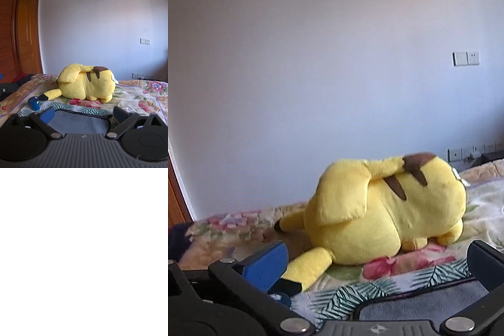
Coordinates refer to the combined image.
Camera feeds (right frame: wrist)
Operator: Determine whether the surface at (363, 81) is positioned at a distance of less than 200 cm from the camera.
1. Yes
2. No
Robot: 1
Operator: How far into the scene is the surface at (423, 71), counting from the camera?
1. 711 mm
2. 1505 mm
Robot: 2
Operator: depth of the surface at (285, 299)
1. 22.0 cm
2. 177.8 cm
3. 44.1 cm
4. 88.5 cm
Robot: 3
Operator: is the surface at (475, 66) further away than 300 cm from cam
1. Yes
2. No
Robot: 2
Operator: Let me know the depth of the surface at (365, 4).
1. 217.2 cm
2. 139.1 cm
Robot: 2
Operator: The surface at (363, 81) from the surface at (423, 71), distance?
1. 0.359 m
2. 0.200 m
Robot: 1
